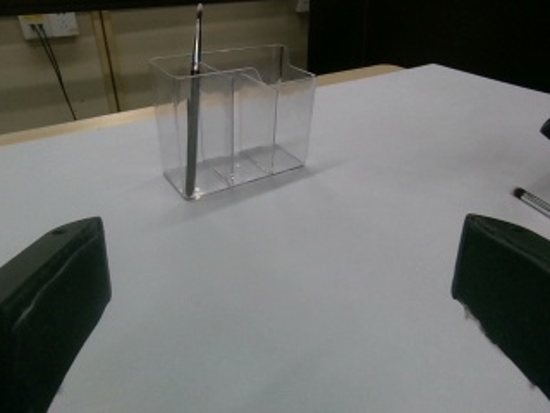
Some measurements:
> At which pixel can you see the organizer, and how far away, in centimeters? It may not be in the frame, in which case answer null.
(236, 121), 29 centimetres
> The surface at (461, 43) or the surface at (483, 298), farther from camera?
surface at (461, 43)
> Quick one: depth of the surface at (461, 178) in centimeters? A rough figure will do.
36
